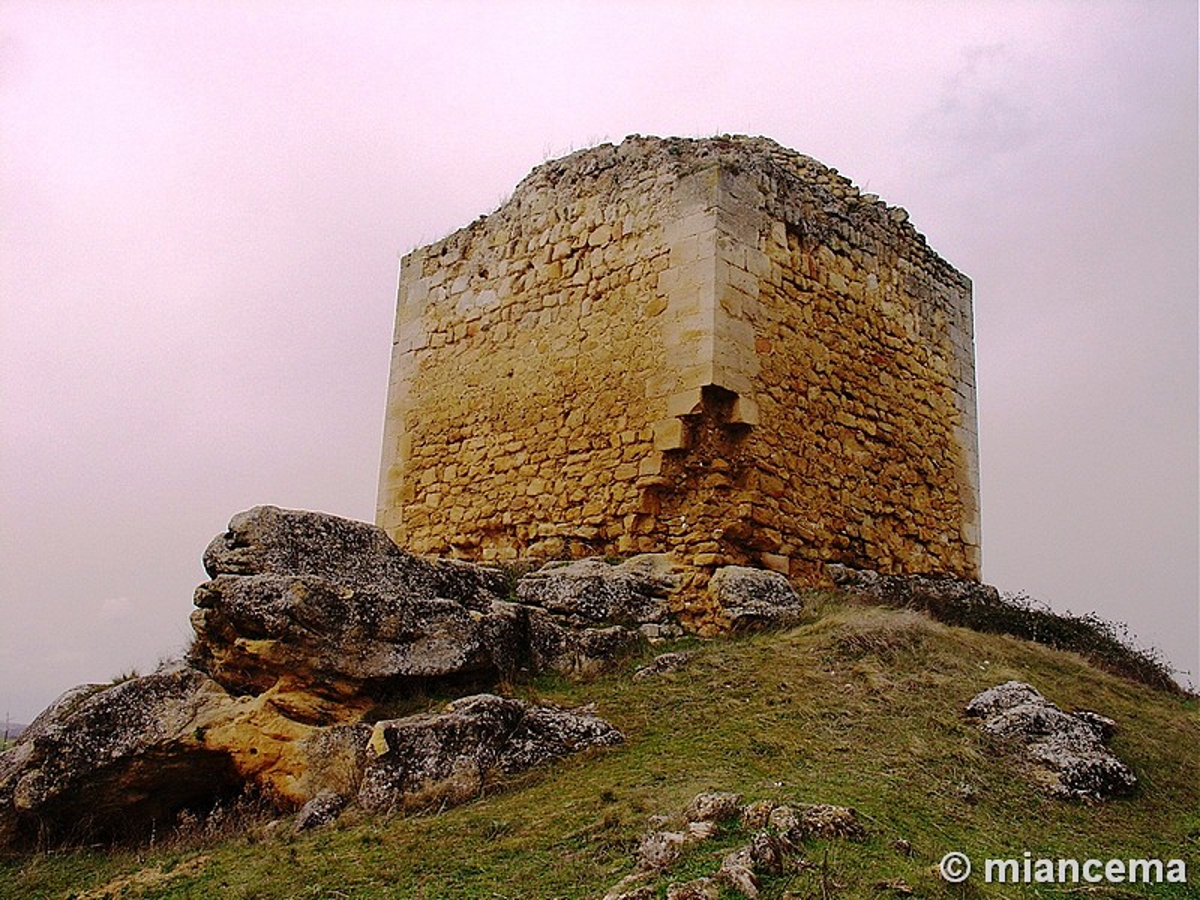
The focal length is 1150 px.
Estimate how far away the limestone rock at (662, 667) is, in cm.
741.4
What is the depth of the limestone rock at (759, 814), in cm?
475.4
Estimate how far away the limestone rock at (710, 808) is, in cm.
484.4
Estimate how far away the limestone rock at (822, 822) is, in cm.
466.0
